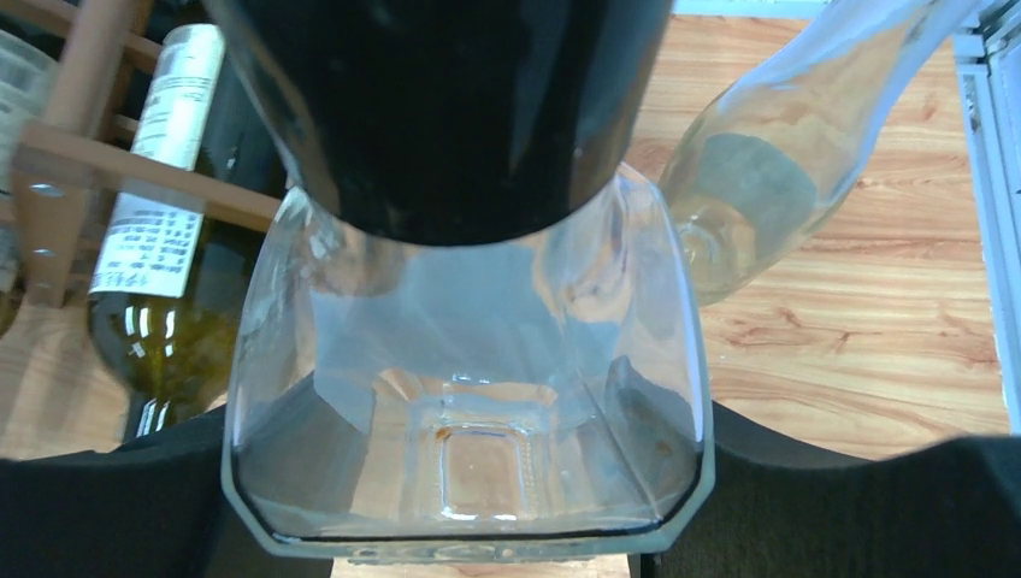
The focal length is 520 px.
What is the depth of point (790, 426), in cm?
35.0
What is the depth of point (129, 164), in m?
0.17
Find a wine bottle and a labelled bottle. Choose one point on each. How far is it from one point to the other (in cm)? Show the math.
Wine bottle: at (178, 258), depth ≈ 20.4 cm
Labelled bottle: at (778, 143), depth ≈ 20.5 cm
Difference in the image plane ≈ 24.3 cm
Depth difference = 20.5 - 20.4 = 0.1 cm
Straight-line distance = √(difference in the image plane² + depth difference²) = √(24.3² + 0.1²) = 24.3 cm
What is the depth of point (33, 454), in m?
0.38
